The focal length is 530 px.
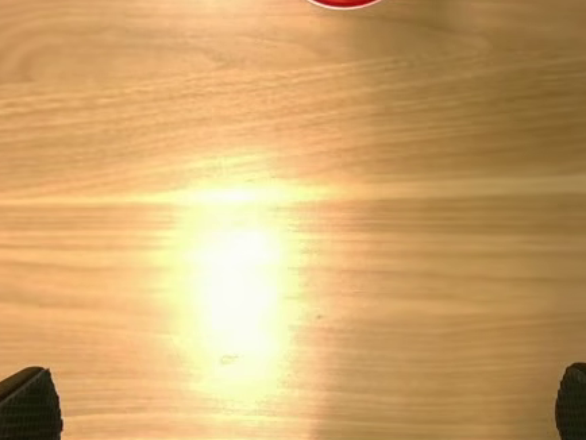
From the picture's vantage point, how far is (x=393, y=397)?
35.0cm

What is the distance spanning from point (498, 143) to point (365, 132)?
82 mm

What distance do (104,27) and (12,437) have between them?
1.057 feet

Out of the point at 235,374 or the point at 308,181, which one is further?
the point at 235,374

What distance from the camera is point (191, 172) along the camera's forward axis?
34.6 cm

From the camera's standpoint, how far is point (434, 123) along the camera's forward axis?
325 millimetres

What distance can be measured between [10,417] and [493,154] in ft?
1.01

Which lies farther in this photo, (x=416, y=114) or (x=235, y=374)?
(x=235, y=374)

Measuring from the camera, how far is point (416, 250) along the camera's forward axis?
336 mm

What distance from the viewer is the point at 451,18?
1.035 feet

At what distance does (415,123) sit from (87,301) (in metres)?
0.25

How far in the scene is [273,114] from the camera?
33.5cm

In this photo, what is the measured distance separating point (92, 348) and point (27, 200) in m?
0.11

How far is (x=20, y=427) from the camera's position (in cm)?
7.2

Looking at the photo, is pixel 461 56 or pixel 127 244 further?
pixel 127 244

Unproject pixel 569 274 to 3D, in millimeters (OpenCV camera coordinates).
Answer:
(173, 34, 327)

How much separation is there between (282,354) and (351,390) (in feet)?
0.17

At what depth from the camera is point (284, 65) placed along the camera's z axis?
0.33 meters

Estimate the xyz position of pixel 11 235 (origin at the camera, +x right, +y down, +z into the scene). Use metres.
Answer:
(-0.195, 0.011, 0.367)

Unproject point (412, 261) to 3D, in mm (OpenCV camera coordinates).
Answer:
(76, 26, 337)

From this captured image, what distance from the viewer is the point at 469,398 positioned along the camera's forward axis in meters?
0.34
